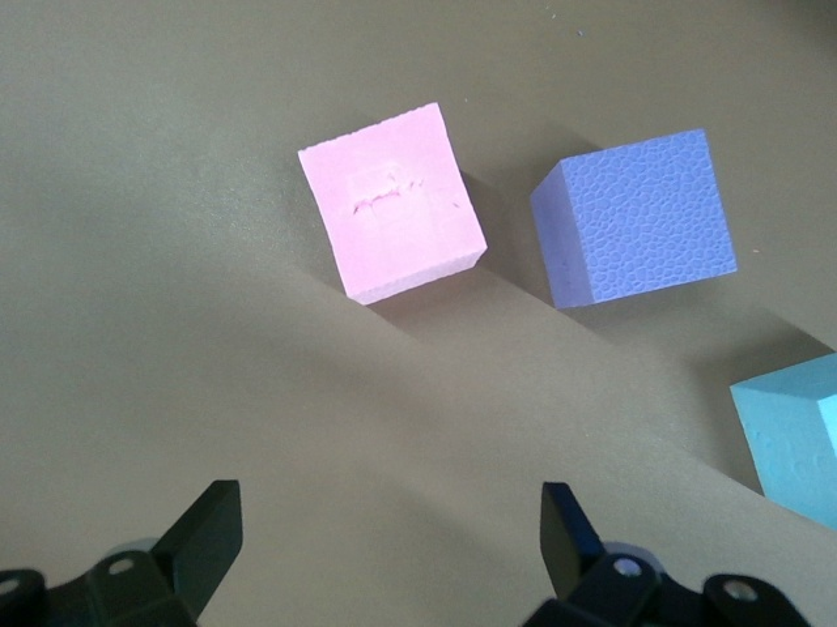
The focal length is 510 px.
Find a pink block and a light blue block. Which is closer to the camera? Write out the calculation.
Pink block: pixel (399, 218), depth: about 20.1 cm
Light blue block: pixel (786, 405), depth: about 22.5 cm
Compare the depths: 20.1 < 22.5
Closer: pink block
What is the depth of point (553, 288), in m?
0.251
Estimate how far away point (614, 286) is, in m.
0.203
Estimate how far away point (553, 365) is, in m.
0.263
